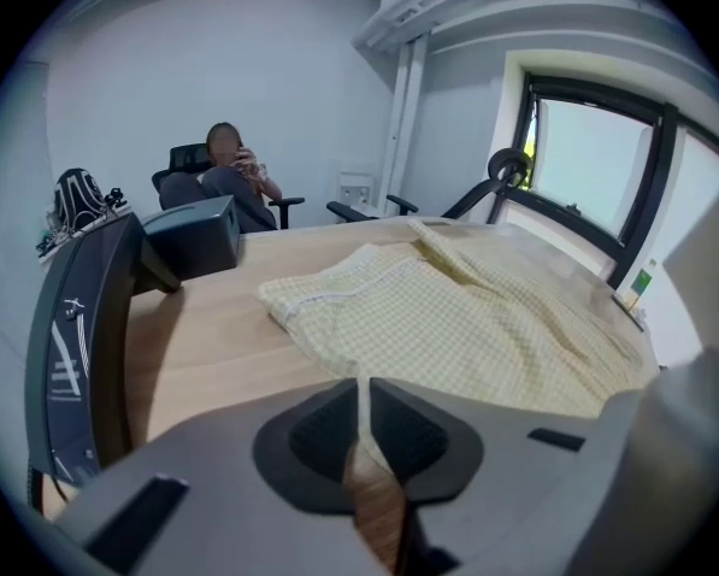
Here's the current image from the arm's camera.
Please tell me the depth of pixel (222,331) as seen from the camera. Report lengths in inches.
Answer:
approximately 5.2 inches
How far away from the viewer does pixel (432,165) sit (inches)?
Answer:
approximately 47.5 inches
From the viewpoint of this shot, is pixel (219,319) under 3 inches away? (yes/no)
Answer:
no
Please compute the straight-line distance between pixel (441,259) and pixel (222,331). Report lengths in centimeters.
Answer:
approximately 25.9 centimeters
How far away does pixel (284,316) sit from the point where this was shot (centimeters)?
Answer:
approximately 14.2 centimeters
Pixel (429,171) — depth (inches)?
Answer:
approximately 49.3 inches
